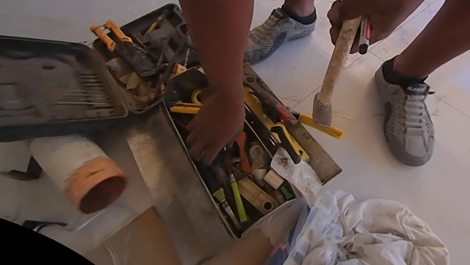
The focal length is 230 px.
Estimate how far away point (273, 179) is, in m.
0.469
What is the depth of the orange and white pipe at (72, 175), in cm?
51.9
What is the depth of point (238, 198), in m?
0.465
